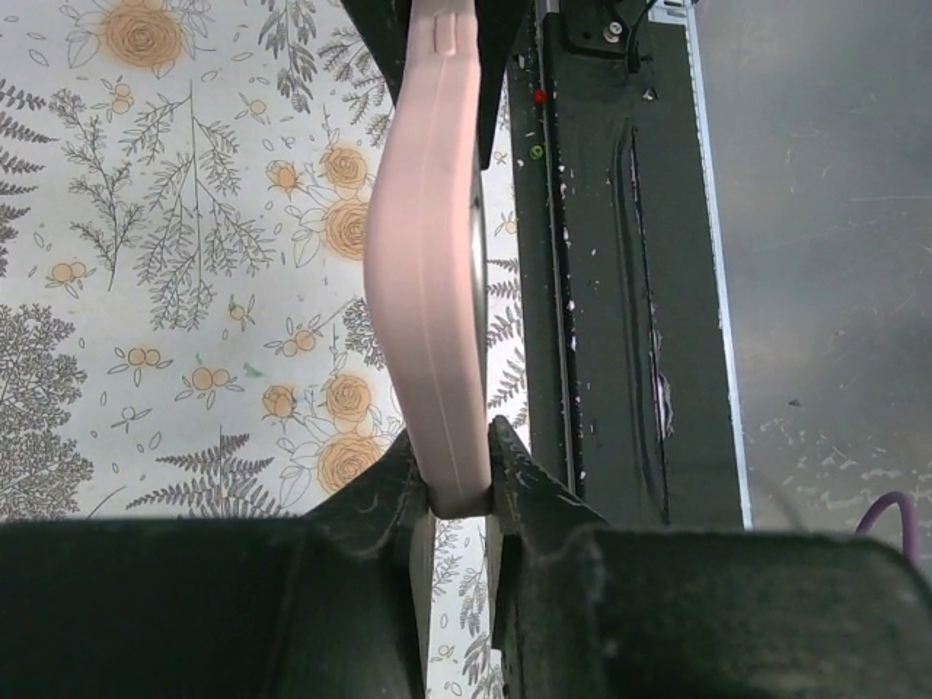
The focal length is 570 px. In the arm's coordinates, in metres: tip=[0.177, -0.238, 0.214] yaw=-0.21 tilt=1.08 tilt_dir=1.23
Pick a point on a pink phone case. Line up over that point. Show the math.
Pink phone case: pixel (418, 229)
Spot straight below the gripper: (382, 451)
Error right in the picture ≈ -0.025 m (measured parallel to the ground, though from here the point appears right of the landing spot)
Error up in the picture ≈ 0.017 m
Picture right, in the arm's axes = (cos(yaw), sin(yaw)) = (cos(-0.21), sin(-0.21)) = (0.978, -0.208)
Picture up, in the arm's axes = (-sin(yaw), cos(yaw)) = (0.208, 0.978)
Move = error right × picture right + error up × picture up = -0.025 × (0.978, -0.208) + 0.017 × (0.208, 0.978) = (-0.021, 0.022) m
Goal = tip + move = (0.177, -0.238) + (-0.021, 0.022) = (0.156, -0.216) m
Distance to move = √((-0.021)² + 0.022²) = 0.030 m
Lined up before moving (within 0.02 m)? 0.030 ≥ 0.02, so no
